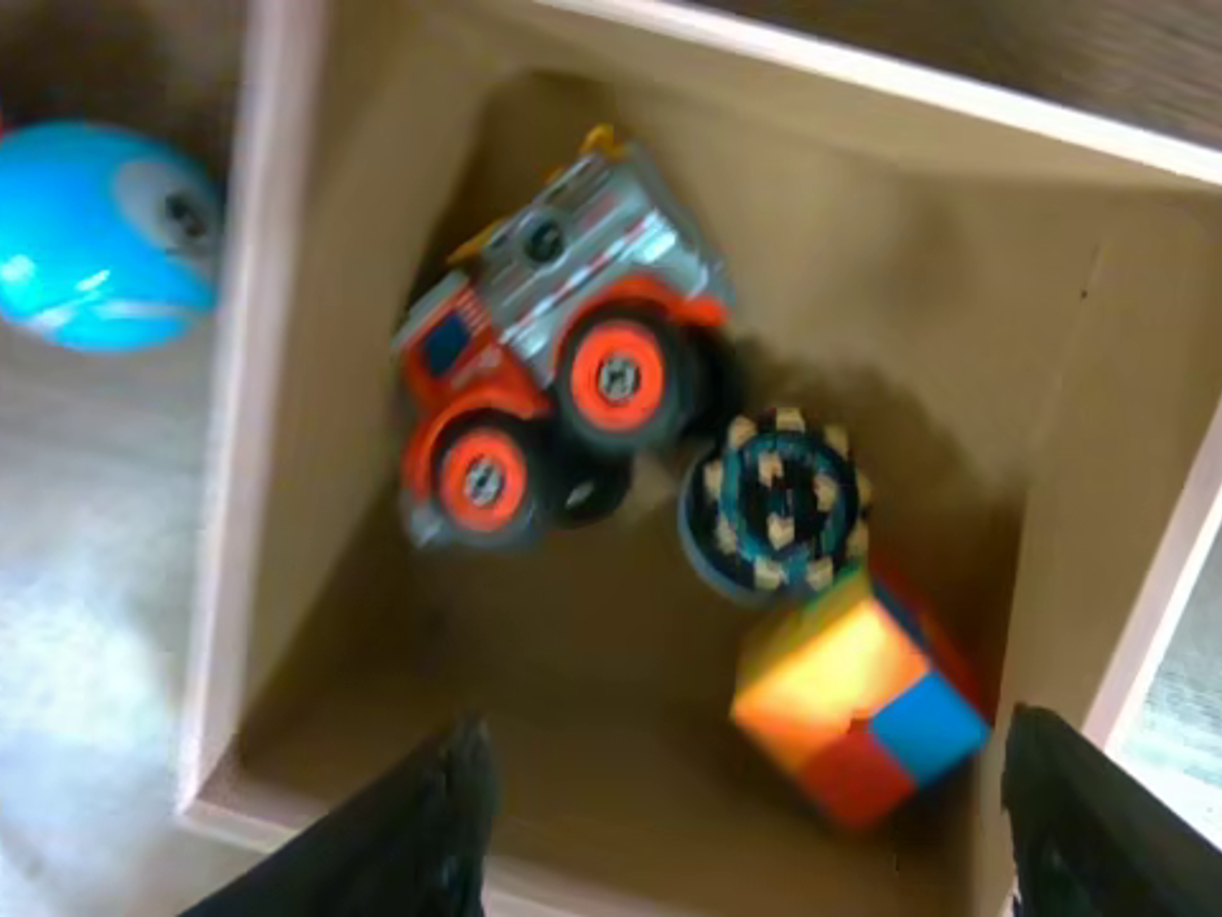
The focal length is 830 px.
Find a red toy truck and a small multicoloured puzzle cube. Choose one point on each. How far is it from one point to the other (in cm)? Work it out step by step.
Red toy truck: pixel (551, 342), depth ≈ 20.1 cm
Small multicoloured puzzle cube: pixel (856, 709), depth ≈ 21.8 cm
Gap across the image ≈ 12.2 cm
Depth gap = 21.8 - 20.1 = 1.7 cm
Distance = √(gap across the image² + depth gap²) = √(12.2² + 1.7²) = 12.3 cm
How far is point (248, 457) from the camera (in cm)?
16.9
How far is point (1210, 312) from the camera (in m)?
0.160
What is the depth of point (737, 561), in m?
0.229
